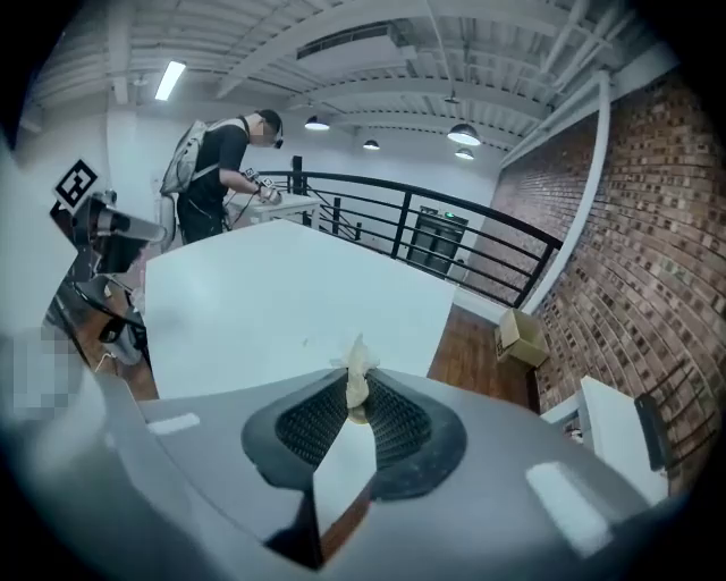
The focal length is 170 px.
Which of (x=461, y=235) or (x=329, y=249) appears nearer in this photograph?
(x=329, y=249)

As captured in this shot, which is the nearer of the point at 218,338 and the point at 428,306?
the point at 218,338

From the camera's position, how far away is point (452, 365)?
39.91 inches

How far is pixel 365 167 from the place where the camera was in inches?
204.84

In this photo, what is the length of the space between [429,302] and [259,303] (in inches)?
13.57

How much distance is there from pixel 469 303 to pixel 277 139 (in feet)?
6.790

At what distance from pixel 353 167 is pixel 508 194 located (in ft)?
16.047

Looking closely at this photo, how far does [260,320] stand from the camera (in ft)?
0.851

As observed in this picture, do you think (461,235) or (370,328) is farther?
(461,235)

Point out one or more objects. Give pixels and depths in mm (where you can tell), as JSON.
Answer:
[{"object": "black railing", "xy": [454, 244]}, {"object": "cardboard box", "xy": [521, 335]}, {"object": "tabletop", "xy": [296, 296], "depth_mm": 322}]

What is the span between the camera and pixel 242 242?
49.2 cm

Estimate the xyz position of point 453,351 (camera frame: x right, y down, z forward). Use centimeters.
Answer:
(66.2, 48.4, 111.5)

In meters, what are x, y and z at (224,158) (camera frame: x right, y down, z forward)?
(-0.716, -0.657, 0.616)

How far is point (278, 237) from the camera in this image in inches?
21.70

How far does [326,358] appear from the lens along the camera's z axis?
8.87 inches

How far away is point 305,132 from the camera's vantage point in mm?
3396

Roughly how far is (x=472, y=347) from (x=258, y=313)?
4.700 ft

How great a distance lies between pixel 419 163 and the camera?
14.611 ft
